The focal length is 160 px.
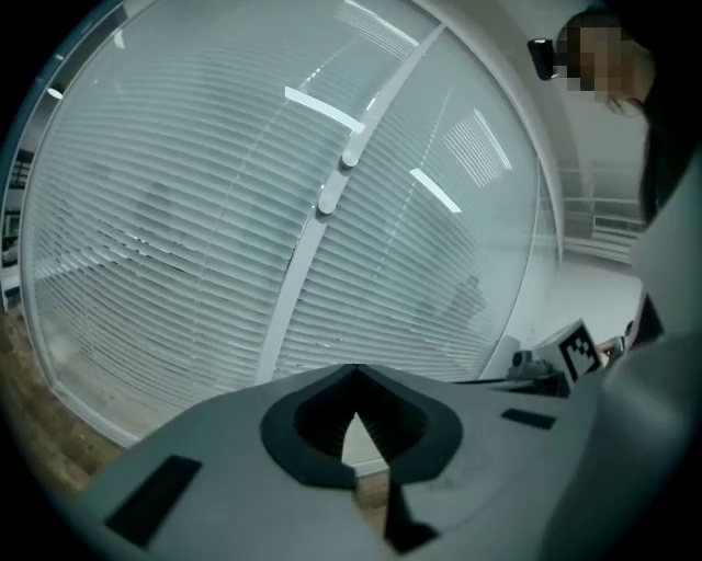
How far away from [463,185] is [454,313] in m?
0.429

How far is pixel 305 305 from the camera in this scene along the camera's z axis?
0.328m

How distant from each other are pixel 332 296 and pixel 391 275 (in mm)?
147

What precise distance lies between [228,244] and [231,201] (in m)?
0.079

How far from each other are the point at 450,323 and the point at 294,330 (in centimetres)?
50.6

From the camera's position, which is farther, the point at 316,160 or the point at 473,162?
the point at 473,162

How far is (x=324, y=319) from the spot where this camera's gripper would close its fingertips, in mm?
253

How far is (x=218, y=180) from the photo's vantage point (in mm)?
219

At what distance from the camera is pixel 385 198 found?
0.343 metres

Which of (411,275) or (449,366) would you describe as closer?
(411,275)

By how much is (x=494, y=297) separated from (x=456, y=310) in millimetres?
306

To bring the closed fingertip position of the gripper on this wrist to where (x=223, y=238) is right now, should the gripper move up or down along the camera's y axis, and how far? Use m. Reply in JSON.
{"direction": "up", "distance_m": 0.129}

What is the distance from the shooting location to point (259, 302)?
0.290 meters

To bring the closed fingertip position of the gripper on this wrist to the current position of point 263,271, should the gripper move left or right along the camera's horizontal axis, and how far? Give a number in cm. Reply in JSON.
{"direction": "left", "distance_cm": 17.2}

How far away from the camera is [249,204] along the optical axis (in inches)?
9.86

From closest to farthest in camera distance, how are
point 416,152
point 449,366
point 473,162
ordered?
1. point 416,152
2. point 473,162
3. point 449,366

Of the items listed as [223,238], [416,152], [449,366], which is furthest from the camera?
[449,366]

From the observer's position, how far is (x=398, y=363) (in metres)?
0.467

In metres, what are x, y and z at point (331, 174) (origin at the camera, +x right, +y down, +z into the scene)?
(-0.038, -0.190, 0.264)

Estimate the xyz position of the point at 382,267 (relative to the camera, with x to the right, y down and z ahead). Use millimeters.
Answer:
(68, -30, 376)

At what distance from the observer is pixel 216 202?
227 millimetres

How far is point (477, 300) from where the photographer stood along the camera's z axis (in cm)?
56.9

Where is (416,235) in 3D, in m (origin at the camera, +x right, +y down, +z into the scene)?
(0.159, -0.116, 0.392)

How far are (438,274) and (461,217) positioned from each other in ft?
0.655

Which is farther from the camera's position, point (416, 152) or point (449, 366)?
point (449, 366)

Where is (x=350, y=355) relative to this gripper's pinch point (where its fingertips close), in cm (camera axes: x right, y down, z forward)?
(-1.4, 13.5, 28.6)

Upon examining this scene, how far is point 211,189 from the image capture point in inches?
8.54
